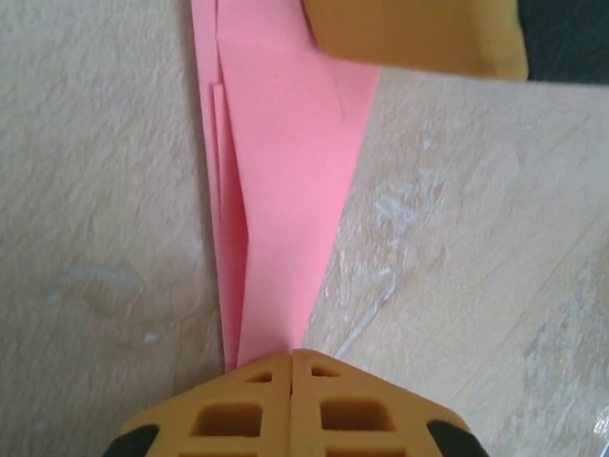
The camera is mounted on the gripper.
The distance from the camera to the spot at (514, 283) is 15 centimetres.
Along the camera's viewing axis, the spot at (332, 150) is 9 centimetres out.
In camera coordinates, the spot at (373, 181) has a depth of 10 centimetres.
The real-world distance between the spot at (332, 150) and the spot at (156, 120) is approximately 4 centimetres.
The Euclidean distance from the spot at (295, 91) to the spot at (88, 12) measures 4 centimetres.
